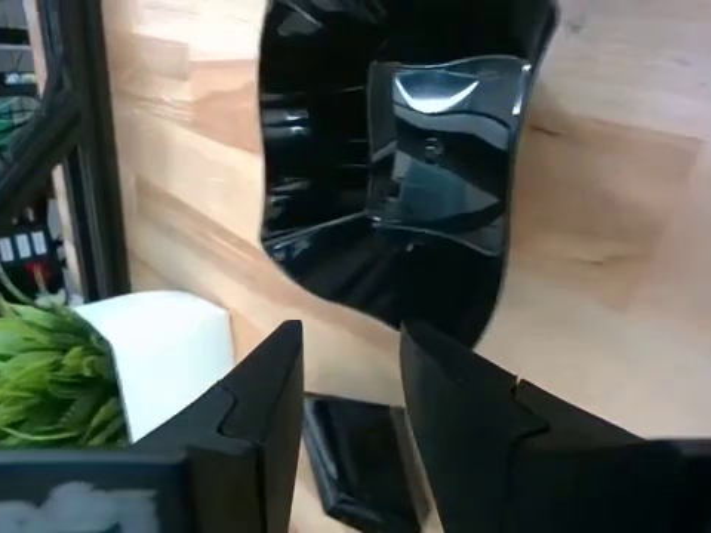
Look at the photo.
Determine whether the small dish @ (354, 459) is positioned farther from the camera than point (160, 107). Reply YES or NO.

NO.

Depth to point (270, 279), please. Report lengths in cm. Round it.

23

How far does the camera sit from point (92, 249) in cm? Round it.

38

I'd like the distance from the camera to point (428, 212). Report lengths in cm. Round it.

14

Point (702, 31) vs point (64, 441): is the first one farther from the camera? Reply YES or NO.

NO.

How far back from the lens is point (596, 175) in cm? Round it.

12

